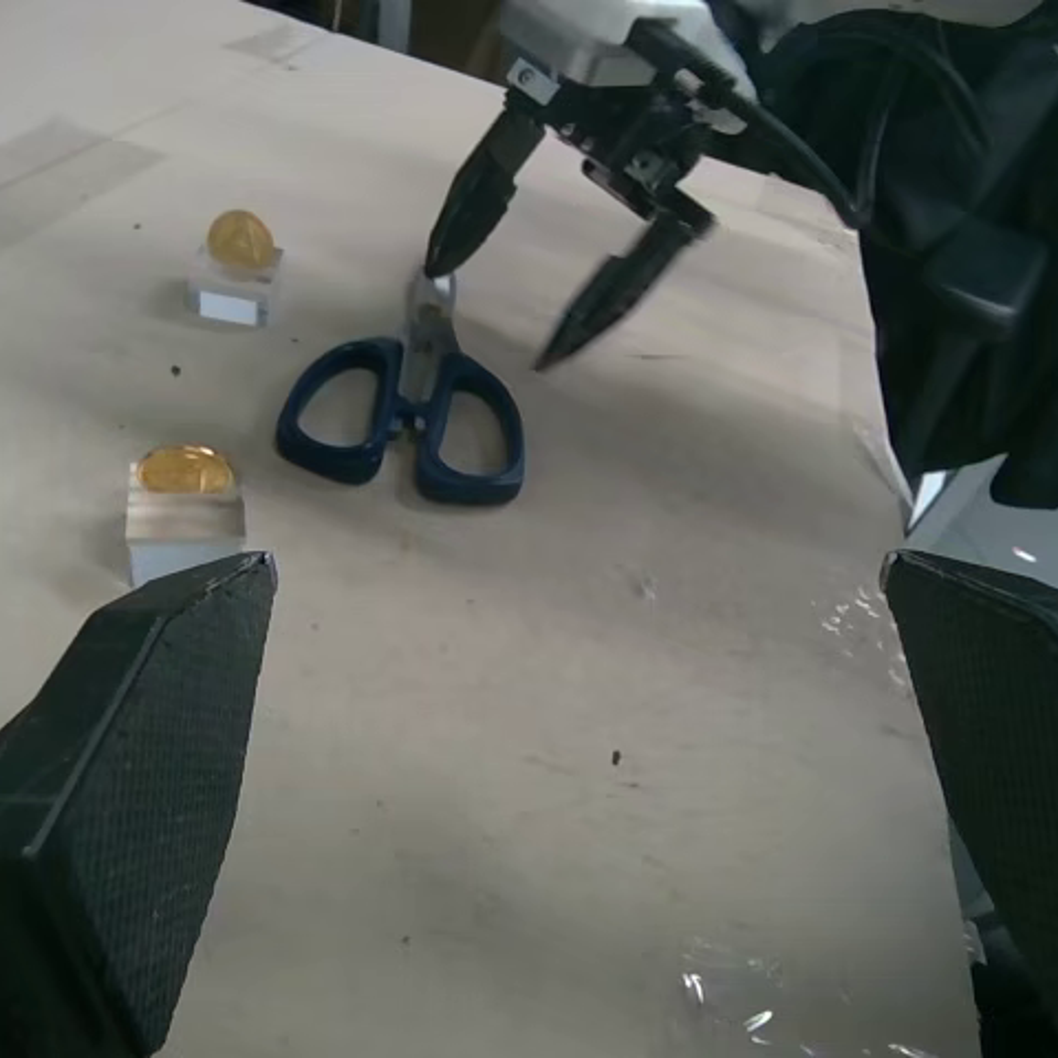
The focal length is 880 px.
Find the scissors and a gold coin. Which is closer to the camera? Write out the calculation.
Scissors: pixel (424, 369), depth: about 31.4 cm
Gold coin: pixel (184, 468), depth: about 22.2 cm
Compare the depths: 22.2 < 31.4
Answer: gold coin
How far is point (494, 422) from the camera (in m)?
0.307
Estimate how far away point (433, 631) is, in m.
0.232
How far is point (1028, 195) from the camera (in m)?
0.796
